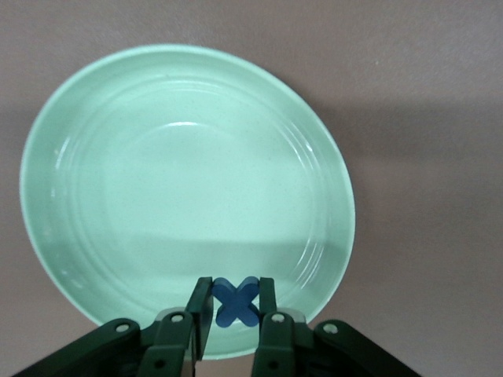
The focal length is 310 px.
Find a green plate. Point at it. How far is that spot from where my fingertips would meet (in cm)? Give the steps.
Where the fingertips would meet: at (234, 306), depth ≈ 16.4 cm
Green plate: at (95, 181), depth ≈ 19.9 cm
Ahead = object depth - fingertip depth = 19.9 - 16.4 = 3.5 cm
Right of the fingertips ≈ -9.4 cm
Down from the fingertips ≈ -6.9 cm
Total distance = sqrt(ahead^2 + right^2 + down^2) = sqrt(3.5^2 + (-9.4)^2 + (-6.9)^2) = 12.2 cm
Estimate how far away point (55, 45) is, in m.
0.179
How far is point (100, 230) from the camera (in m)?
0.210
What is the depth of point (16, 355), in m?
0.260
